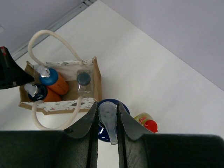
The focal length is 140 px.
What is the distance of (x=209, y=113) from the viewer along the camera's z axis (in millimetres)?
512

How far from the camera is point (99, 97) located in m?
0.464

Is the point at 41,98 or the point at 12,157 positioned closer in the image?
the point at 12,157

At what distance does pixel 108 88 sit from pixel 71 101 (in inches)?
7.92

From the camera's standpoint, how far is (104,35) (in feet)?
2.068

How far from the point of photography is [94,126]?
3.26 inches

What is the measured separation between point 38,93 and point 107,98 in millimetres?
241

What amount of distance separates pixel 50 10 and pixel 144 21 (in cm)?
44.8

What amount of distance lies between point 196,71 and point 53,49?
0.623 meters

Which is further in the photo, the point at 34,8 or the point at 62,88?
the point at 34,8

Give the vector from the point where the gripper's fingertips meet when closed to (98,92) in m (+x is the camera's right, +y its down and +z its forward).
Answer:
(-0.041, 0.004, 0.319)

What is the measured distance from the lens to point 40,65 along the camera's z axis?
411 mm

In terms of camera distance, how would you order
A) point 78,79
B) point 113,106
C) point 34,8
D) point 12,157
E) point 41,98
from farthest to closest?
point 34,8 → point 41,98 → point 78,79 → point 113,106 → point 12,157

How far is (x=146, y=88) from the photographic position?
54.6cm

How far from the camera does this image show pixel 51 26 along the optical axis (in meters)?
0.665

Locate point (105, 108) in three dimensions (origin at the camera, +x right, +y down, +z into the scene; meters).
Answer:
(-0.005, 0.021, 0.124)

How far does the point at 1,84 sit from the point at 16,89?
0.246m

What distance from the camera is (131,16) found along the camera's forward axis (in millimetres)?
617

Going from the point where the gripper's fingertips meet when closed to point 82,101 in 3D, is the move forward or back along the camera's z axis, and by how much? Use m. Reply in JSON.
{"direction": "forward", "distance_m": 0.273}

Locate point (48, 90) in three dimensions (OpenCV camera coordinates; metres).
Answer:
(-0.193, 0.015, 0.420)

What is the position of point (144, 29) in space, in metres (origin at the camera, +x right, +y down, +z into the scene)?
(0.145, -0.252, 0.618)

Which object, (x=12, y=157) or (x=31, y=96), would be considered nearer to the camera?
(x=12, y=157)

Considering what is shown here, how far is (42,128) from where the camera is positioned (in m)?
0.301

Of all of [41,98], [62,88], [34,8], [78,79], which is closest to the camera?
[78,79]

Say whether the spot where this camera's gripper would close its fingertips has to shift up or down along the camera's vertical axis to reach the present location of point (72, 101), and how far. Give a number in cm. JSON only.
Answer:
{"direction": "down", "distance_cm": 2.4}

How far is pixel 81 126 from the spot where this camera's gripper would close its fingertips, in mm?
69

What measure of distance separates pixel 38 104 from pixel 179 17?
515mm
